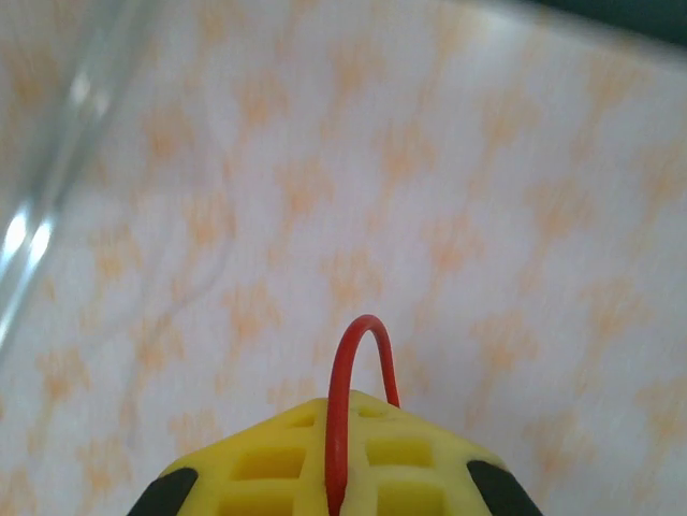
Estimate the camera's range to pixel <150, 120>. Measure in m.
0.403m
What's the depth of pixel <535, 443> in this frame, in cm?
35.1cm
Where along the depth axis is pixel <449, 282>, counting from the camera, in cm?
36.8cm
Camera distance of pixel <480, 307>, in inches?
14.3in
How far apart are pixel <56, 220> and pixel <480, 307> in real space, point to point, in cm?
39.9cm
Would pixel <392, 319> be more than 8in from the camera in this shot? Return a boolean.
true
